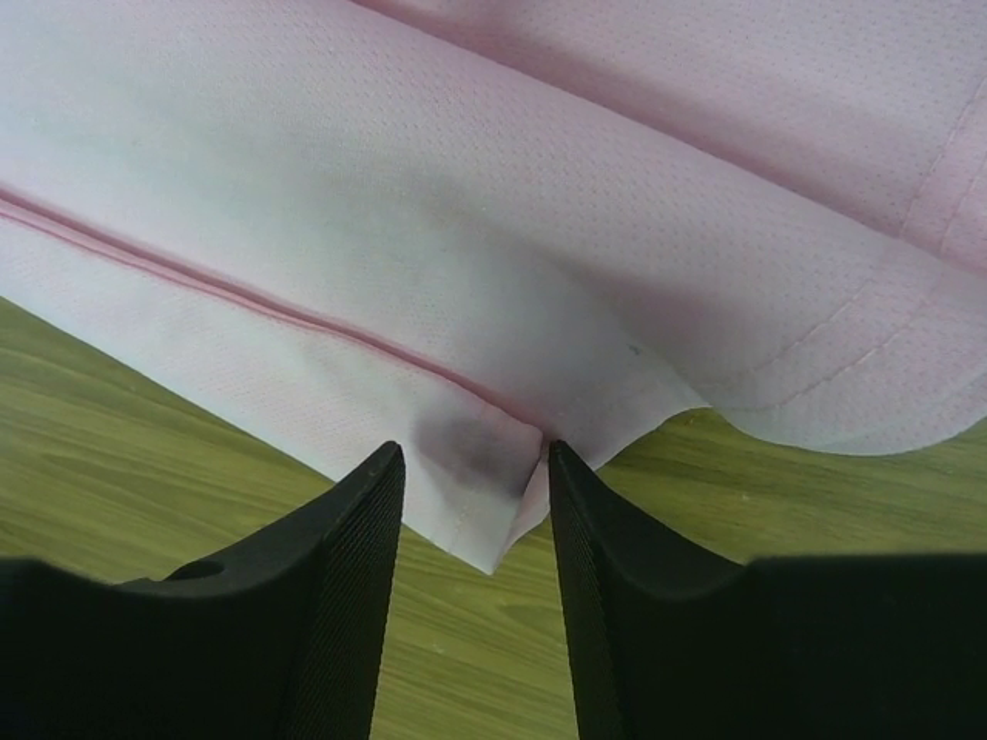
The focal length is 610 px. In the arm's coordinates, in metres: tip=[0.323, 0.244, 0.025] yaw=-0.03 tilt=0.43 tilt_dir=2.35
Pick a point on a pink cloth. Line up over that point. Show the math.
Pink cloth: pixel (471, 232)
Going straight down, the gripper lands at: (478, 444)
Offset right in the image ≈ 0.001 m
Offset up in the image ≈ 0.056 m
Image right, in the arm's axes = (cos(yaw), sin(yaw)) = (cos(-0.03), sin(-0.03)) = (1.000, -0.030)
Image up, in the arm's axes = (-sin(yaw), cos(yaw)) = (0.030, 1.000)
Move = offset right × image right + offset up × image up = 0.001 × (1.000, -0.030) + 0.056 × (0.030, 1.000) = (0.003, 0.056) m
Target = tip + move = (0.323, 0.244) + (0.003, 0.056) = (0.326, 0.300) m
Distance to move = √(0.003² + 0.056²) = 0.056 m
Lined up before moving (within 0.02 m)? 0.056 ≥ 0.02, so no
